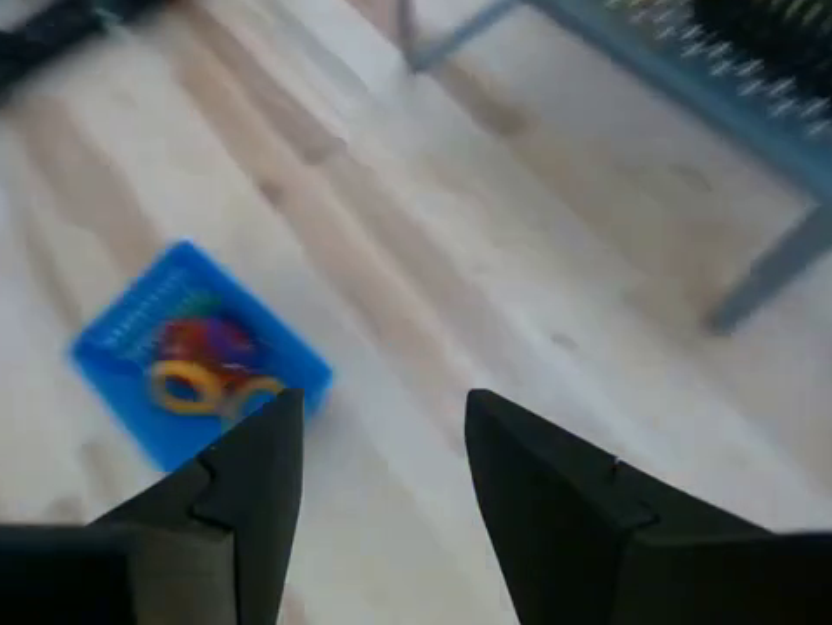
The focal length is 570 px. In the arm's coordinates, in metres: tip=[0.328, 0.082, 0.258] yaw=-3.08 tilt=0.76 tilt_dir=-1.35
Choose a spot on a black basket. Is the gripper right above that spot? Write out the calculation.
Black basket: at (817, 39)
Where the gripper would land: (418, 503)
Error right in the image ≈ 0.178 m
Error up in the image ≈ 0.171 m
Image right, in the arm's axes = (cos(yaw), sin(yaw)) = (cos(-3.08), sin(-3.08)) = (-0.998, -0.062)
Image up, in the arm's axes = (-sin(yaw), cos(yaw)) = (0.062, -0.998)
Move = error right * image right + error up * image up = 0.178 * (-0.998, -0.062) + 0.171 * (0.062, -0.998) = (-0.167, -0.182) m
Goal = tip + move = (0.328, 0.082) + (-0.167, -0.182) = (0.161, -0.100) m
Length of the move = sqrt((-0.167)^2 + (-0.182)^2) = 0.247 m
Lined up (within 0.02 m)? 0.247 >= 0.02, so no
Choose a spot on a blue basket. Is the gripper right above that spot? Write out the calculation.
Blue basket: at (114, 345)
Where the gripper would land: (418, 503)
Error right in the image ≈ -0.211 m
Error up in the image ≈ 0.108 m
Image right, in the arm's axes = (cos(yaw), sin(yaw)) = (cos(-3.08), sin(-3.08)) = (-0.998, -0.062)
Image up, in the arm's axes = (-sin(yaw), cos(yaw)) = (0.062, -0.998)
Move = error right * image right + error up * image up = -0.211 * (-0.998, -0.062) + 0.108 * (0.062, -0.998) = (0.217, -0.095) m
Goal = tip + move = (0.328, 0.082) + (0.217, -0.095) = (0.545, -0.013) m
Length of the move = sqrt(0.217^2 + (-0.095)^2) = 0.237 m
Lined up (within 0.02 m)? 0.237 >= 0.02, so no
